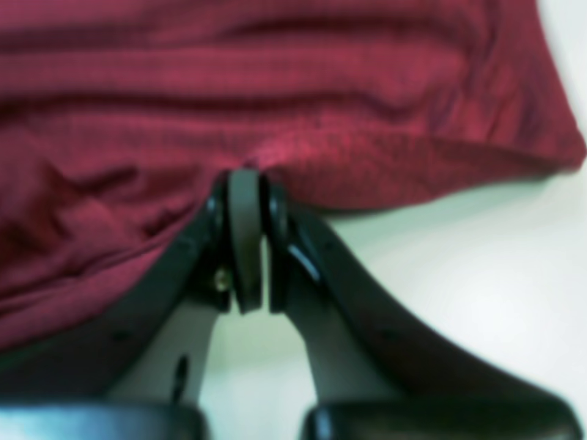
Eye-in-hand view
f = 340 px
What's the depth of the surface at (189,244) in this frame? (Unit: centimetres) Maybe 8.1 centimetres.
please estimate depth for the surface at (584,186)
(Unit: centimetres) Estimated at 19.7 centimetres.
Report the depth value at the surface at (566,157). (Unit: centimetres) Depth: 19.2 centimetres.
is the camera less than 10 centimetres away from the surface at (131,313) yes
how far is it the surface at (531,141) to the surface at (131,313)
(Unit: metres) Looks like 0.215 metres.
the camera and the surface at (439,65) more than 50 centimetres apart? no
